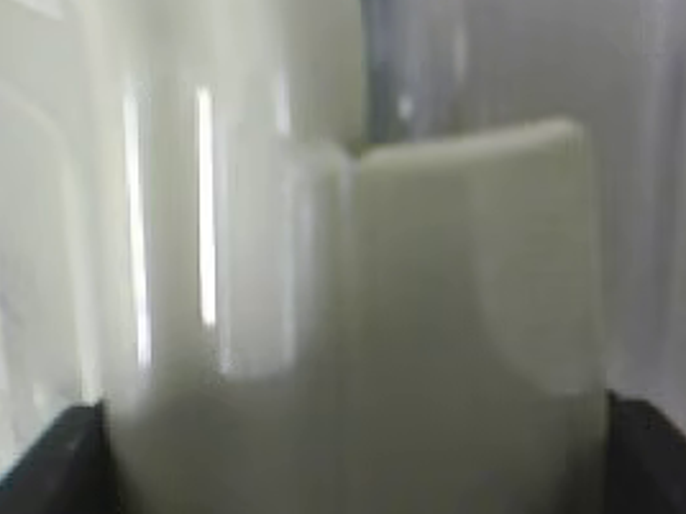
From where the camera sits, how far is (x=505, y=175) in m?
0.08

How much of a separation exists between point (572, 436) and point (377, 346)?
0.061ft

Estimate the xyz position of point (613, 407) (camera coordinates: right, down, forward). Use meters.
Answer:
(0.024, 0.014, 0.114)

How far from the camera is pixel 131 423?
9.4 centimetres

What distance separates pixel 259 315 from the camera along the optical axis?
0.08 m

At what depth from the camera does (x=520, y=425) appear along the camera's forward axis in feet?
0.28

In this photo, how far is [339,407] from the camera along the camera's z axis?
8.1cm

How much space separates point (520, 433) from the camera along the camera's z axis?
8.7 centimetres

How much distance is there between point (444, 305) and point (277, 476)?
16 mm

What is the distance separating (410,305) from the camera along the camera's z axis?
3.15 inches

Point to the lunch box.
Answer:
(131, 113)

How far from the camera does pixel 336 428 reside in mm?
82

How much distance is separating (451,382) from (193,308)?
1.8 centimetres

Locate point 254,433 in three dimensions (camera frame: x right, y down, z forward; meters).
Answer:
(-0.006, 0.012, 0.085)
